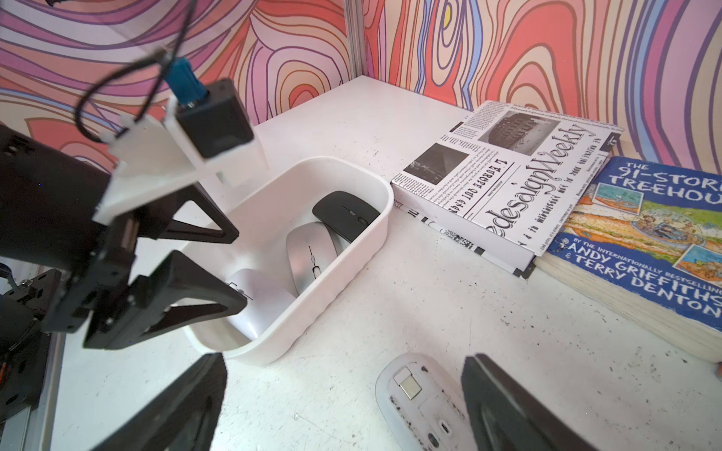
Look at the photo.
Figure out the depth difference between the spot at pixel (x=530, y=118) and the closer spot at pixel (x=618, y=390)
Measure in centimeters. 18.2 centimetres
